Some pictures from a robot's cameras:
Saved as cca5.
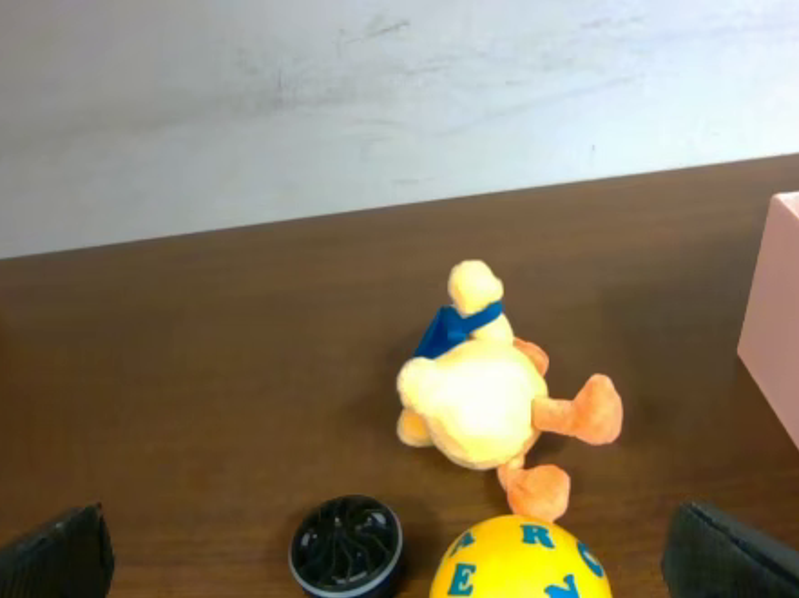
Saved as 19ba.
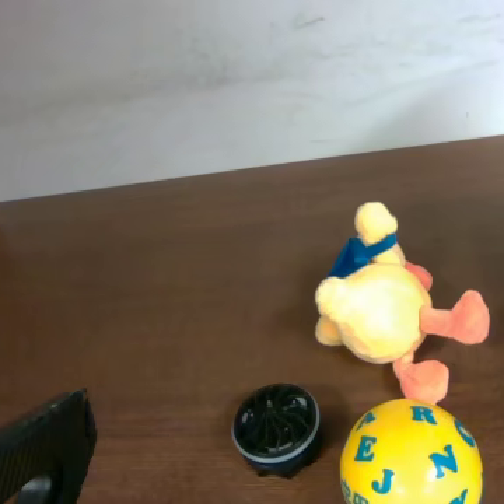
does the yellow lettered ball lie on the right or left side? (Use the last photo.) Right
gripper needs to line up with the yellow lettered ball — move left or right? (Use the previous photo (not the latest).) Right
